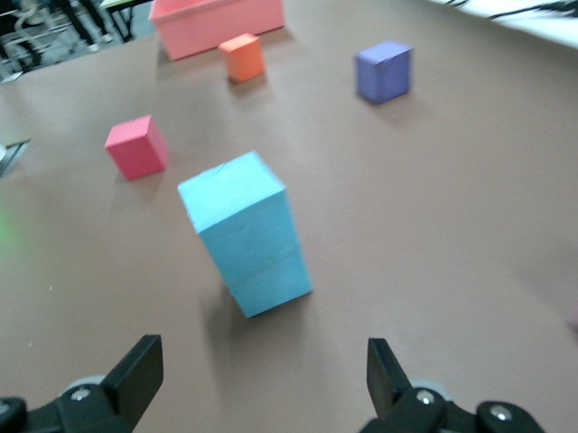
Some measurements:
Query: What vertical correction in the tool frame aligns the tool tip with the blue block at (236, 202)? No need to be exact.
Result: up by 6 centimetres
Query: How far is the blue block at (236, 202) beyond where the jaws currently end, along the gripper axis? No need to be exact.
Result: 7 centimetres
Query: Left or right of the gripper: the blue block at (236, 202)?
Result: left
